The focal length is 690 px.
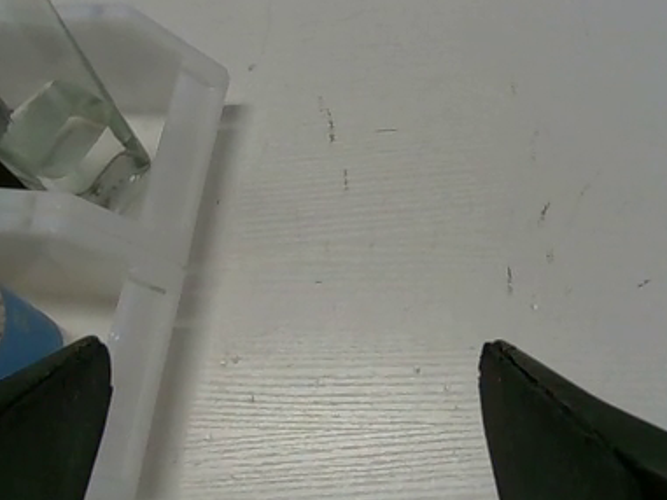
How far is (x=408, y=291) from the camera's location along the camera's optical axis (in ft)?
1.152

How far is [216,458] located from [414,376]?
0.104 m

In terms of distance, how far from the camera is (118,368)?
0.304m

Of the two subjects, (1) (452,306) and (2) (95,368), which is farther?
(1) (452,306)

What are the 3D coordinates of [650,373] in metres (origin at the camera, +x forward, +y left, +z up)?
(0.319, -0.148, -0.058)

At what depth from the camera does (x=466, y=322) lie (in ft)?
1.116

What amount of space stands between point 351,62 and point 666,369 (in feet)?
0.799

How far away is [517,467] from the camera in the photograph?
12.1cm

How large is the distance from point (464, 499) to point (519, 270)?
0.382 ft

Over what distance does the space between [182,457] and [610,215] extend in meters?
0.248

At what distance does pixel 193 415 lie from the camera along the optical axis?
336 millimetres

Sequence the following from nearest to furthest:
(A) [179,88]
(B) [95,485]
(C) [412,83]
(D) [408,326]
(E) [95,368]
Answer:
(E) [95,368] < (B) [95,485] < (D) [408,326] < (A) [179,88] < (C) [412,83]

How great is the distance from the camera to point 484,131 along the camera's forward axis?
386 mm

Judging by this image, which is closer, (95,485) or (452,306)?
(95,485)

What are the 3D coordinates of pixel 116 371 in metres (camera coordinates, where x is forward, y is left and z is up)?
(0.303, 0.097, -0.055)

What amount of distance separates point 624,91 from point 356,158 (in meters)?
0.154

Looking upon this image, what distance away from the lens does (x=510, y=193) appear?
0.368 meters

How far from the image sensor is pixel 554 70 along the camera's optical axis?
0.398 meters

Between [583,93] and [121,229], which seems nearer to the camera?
[121,229]

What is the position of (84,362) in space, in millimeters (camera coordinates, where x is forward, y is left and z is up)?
(134, 49, -22)

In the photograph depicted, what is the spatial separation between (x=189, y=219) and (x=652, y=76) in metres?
0.267

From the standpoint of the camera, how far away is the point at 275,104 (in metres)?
0.411

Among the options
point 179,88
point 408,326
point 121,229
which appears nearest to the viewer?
point 121,229
